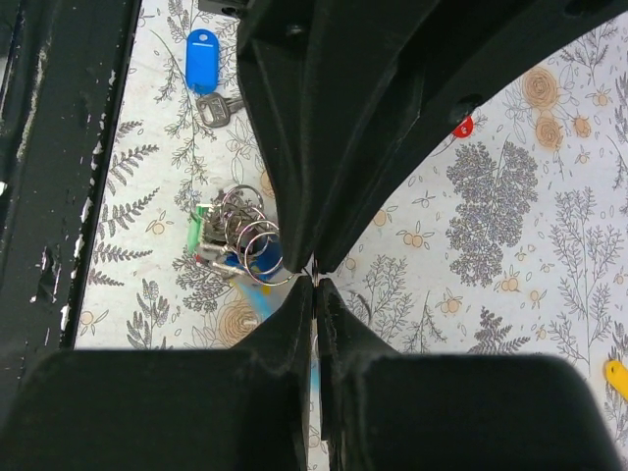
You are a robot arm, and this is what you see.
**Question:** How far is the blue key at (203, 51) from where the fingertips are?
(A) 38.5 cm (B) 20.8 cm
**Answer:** B

